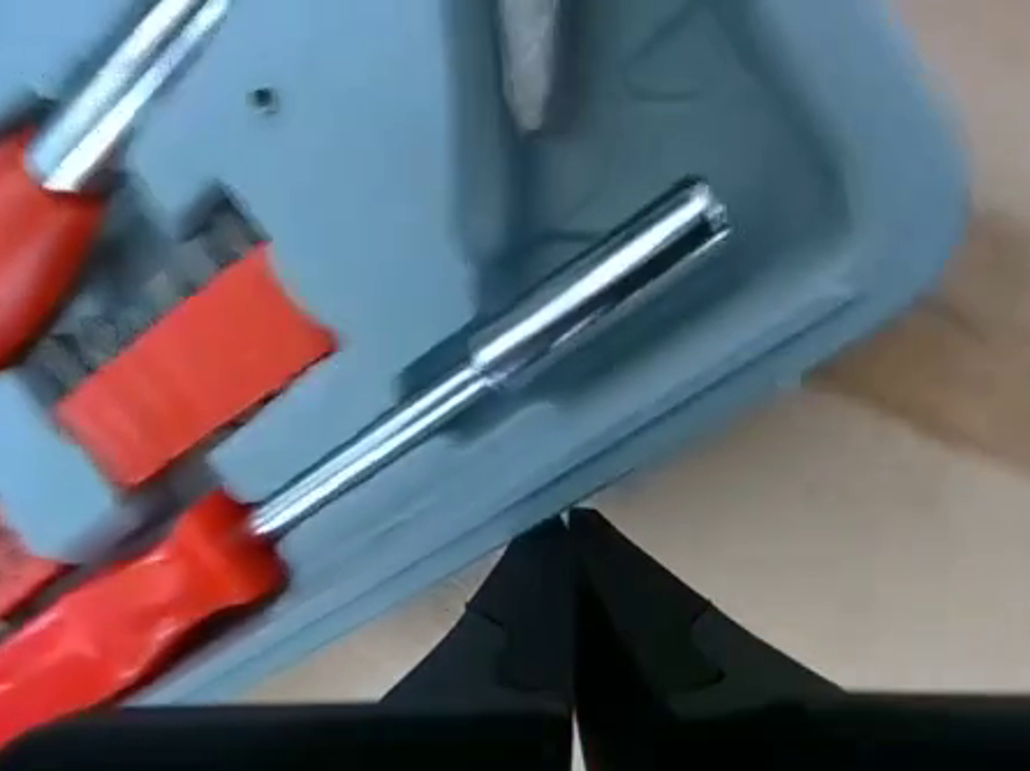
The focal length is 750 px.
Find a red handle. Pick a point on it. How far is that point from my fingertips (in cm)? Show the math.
Where the fingertips would meet: pixel (576, 549), depth ≈ 10.9 cm
Red handle: pixel (137, 612), depth ≈ 12.3 cm
Ahead = object depth - fingertip depth = 12.3 - 10.9 = 1.4 cm
Right of the fingertips ≈ -7.1 cm
Down from the fingertips ≈ 1.3 cm
Total distance = sqrt(ahead^2 + right^2 + down^2) = sqrt(1.4^2 + (-7.1)^2 + 1.3^2) = 7.4 cm
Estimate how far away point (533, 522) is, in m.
0.104
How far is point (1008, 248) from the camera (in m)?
0.092
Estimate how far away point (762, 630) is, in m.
0.121
